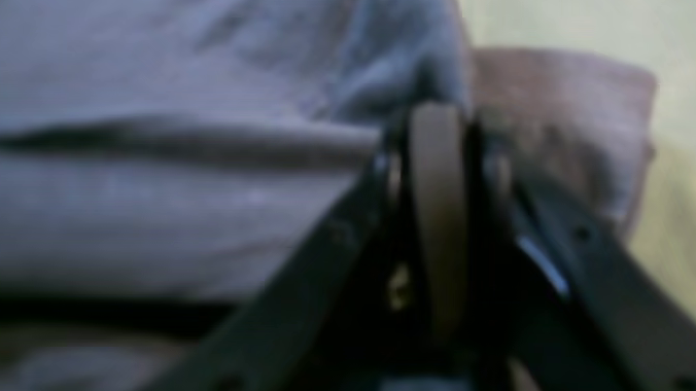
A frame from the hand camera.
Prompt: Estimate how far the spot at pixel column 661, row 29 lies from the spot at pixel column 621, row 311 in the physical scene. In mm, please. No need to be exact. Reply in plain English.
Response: Close to 144 millimetres.

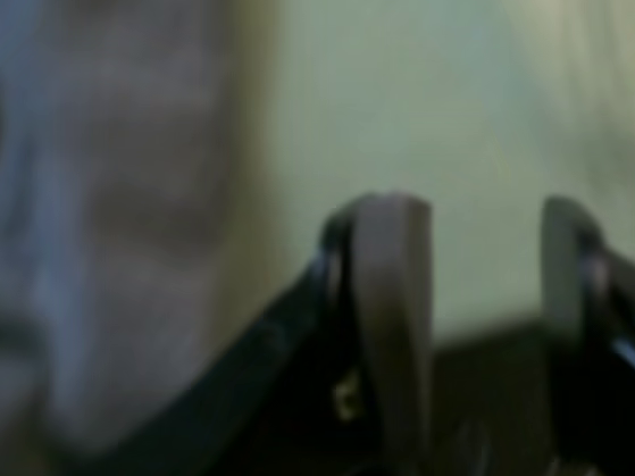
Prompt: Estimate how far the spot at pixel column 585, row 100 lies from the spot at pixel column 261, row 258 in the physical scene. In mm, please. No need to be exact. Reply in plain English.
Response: Close to 105 millimetres.

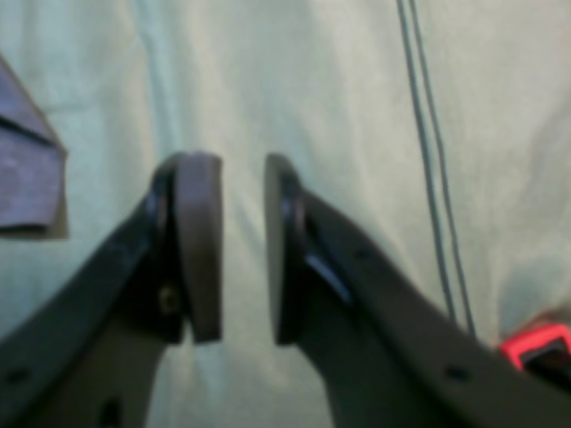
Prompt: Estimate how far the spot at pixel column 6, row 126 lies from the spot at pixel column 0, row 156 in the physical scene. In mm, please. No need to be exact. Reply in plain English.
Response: Close to 13 millimetres.

